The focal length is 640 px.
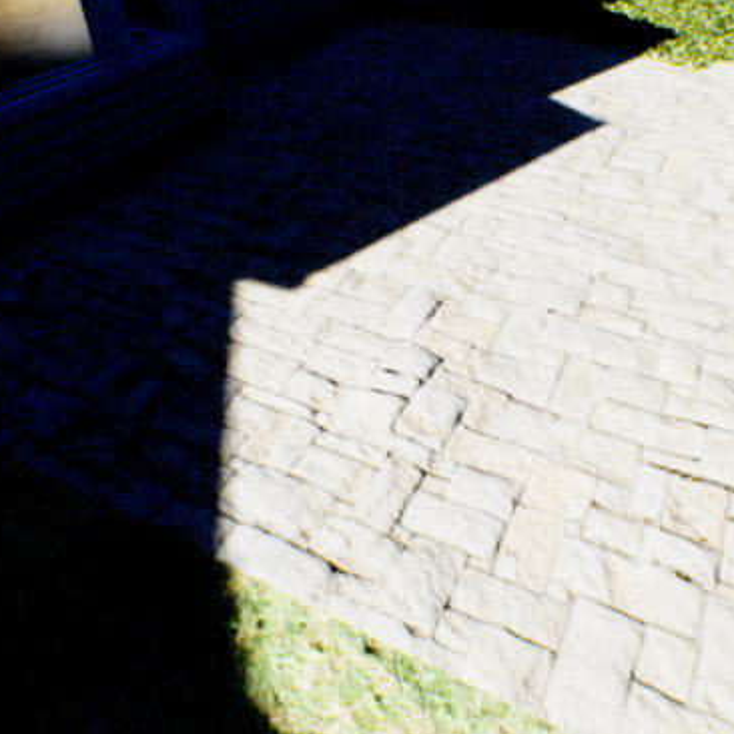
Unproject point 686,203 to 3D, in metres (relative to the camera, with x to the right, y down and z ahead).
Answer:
(3.13, -1.60, 5.96)

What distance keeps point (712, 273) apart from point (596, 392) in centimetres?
189

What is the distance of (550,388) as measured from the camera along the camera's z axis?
4.20 metres

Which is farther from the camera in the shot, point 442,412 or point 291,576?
point 442,412

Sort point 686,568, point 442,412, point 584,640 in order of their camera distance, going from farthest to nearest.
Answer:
1. point 442,412
2. point 686,568
3. point 584,640

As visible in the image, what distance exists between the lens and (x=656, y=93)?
8.19m

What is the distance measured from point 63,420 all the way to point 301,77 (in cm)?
657

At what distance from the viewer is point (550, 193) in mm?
6195

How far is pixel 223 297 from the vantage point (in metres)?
5.11

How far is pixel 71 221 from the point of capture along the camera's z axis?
240 inches

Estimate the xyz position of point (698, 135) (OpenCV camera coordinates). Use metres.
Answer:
(3.92, -2.74, 7.14)

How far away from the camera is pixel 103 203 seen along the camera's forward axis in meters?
6.33

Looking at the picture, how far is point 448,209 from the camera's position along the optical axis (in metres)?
6.03

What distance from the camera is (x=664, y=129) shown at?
7294 millimetres

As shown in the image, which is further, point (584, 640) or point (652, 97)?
point (652, 97)

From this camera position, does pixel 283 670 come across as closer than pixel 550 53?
Yes

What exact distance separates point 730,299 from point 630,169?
2.34m

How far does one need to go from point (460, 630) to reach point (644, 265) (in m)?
3.55

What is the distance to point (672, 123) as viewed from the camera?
24.3 feet

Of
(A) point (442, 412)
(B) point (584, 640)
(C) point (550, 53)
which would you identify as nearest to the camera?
(B) point (584, 640)

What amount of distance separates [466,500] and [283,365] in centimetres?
162

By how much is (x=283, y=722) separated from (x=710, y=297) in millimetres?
4193

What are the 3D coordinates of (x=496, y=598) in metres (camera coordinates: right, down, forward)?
(0.64, 1.13, 3.16)
